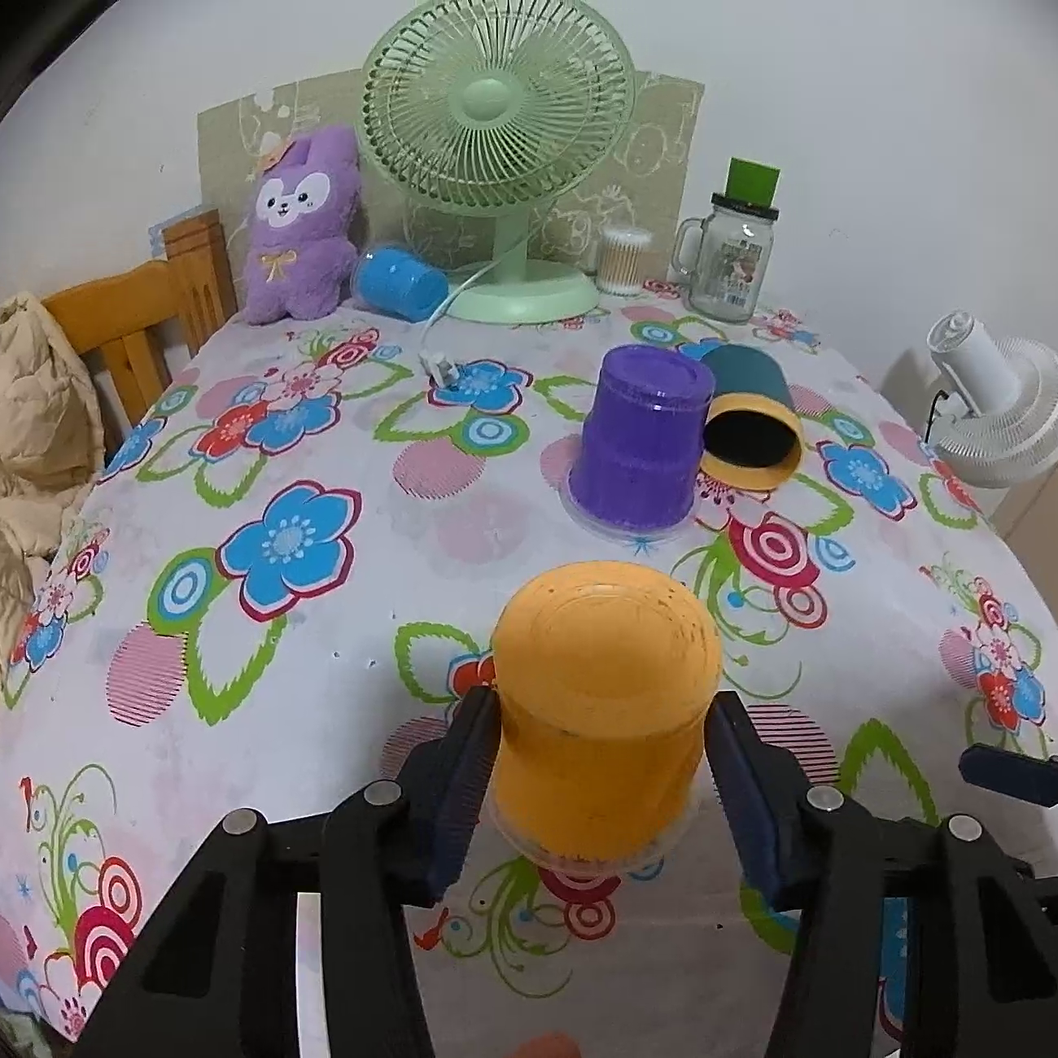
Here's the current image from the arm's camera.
Question: Suppose a depth sensor read the blue cup at (391,281) as exactly as far away as the purple cup at (640,453), and the reading for the purple cup at (640,453) was accurate. Was the reading for the blue cup at (391,281) too high or too low?
Answer: too low

Question: To get the purple plush at (300,262) sliding away from the purple cup at (640,453), which side of it do I hit, left or right, camera view?
Answer: right

Question: Compared with the purple cup at (640,453), does the blue cup at (391,281) need the focus ring turned more toward infinity?
Answer: yes

Question: If you flipped this picture across its vertical axis, on which side of the purple plush at (300,262) would the green desk fan at (491,145) be: right or left?
Answer: left

Question: Viewed upside down, would the purple cup at (640,453) look higher in the photo than the blue cup at (391,281)?
Answer: yes

